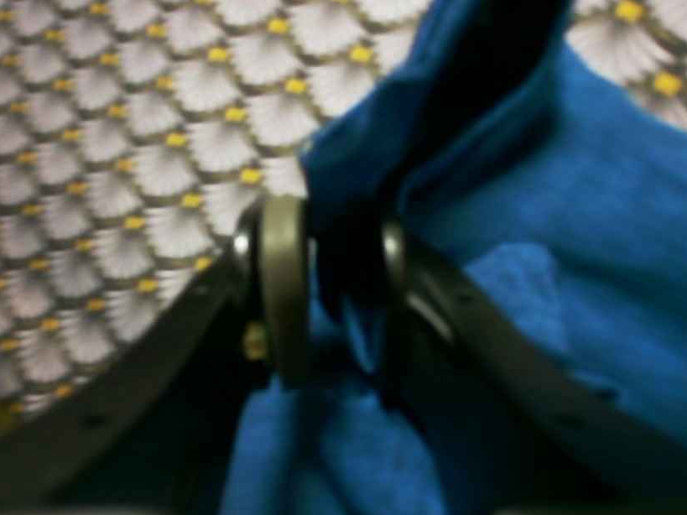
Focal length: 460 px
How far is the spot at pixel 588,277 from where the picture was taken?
13.8 cm
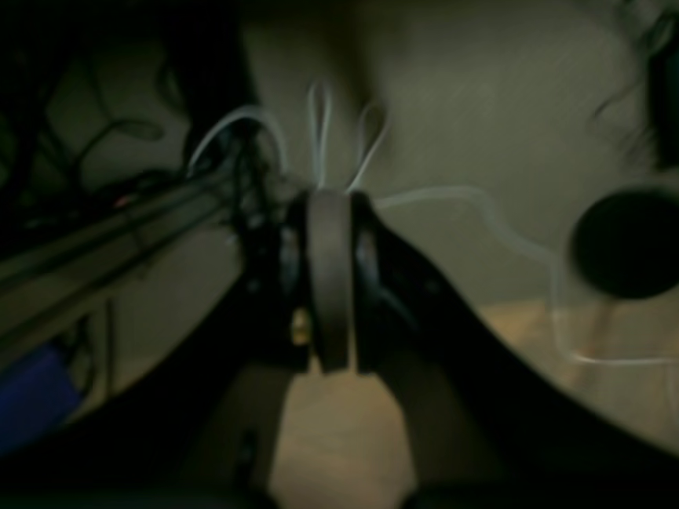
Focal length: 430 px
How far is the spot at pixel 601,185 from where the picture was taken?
30.6 cm
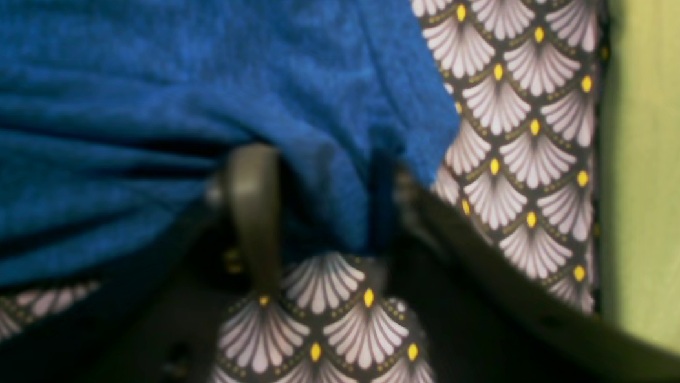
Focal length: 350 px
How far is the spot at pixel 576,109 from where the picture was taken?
16.0 cm
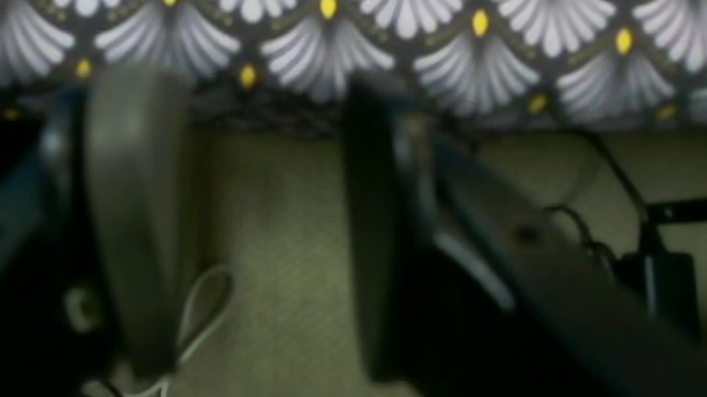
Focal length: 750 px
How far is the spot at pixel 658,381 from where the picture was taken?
6.5 cm
